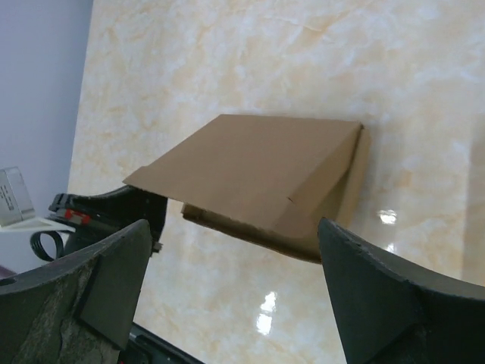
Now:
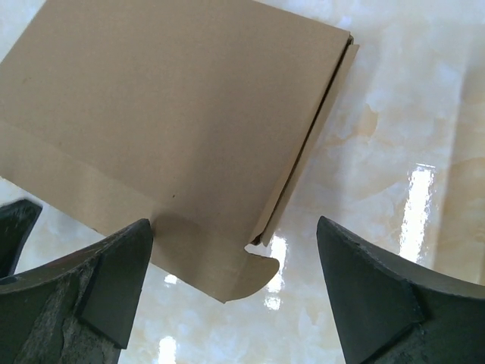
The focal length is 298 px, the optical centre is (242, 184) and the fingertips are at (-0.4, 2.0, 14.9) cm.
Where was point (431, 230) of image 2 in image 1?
[456, 253]
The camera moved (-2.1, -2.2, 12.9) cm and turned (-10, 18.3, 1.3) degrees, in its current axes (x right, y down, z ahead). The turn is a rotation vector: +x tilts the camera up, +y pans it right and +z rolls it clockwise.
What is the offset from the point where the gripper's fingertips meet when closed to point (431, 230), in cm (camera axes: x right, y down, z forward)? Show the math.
In image 1: (456, 253)
Lens distortion: small
With the camera's turn undone = (456, 253) rotated by (10, -18.3, -1.3) degrees = (333, 190)
Shift in x = 333 - 431 = -98 px
Pixels from centre = 333 - 242 = 91 px
Depth = (focal length · move right - pixels from centre · move ahead) / shift = (298 · (-2.1) - 91 · 12.9) / (-98) = (-625.8 - 1173.9) / (-98) = -1799.7 / (-98) = 18.4 cm
Right of the camera = (x - centre x) · depth / focal length = (431 - 242) · 18.4 / 298 = 11.7 cm
Down from the camera = (y - centre y) · depth / focal length = (230 - 184) · 18.4 / 298 = 2.8 cm
Offset = (right, down, depth) - fingertips = (11.7, 2.8, 18.4) - (-0.4, 2.0, 14.9) = (12.1, 0.8, 3.5) cm
Is that point where the fingertips would close? no
